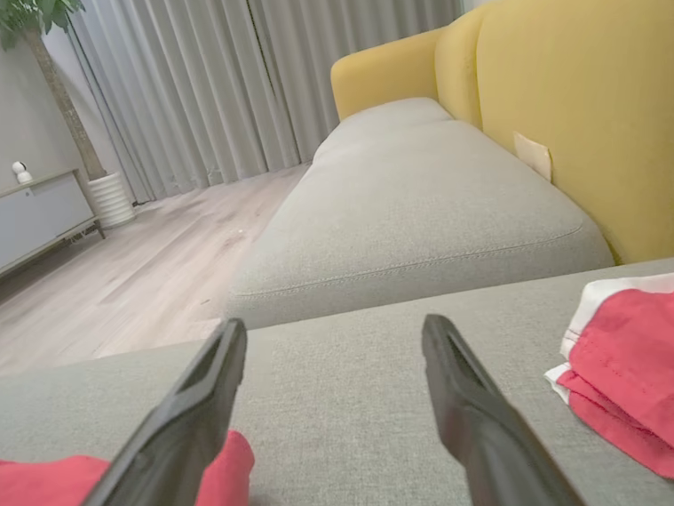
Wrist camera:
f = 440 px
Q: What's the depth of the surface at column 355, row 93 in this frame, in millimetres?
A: 2794mm
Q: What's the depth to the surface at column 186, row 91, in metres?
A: 3.729m
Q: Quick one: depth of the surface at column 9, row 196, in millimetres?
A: 2335mm
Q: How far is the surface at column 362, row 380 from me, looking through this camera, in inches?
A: 11.9in
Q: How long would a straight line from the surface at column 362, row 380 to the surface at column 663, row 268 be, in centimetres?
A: 29.9cm
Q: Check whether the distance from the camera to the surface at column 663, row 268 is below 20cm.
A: Nope
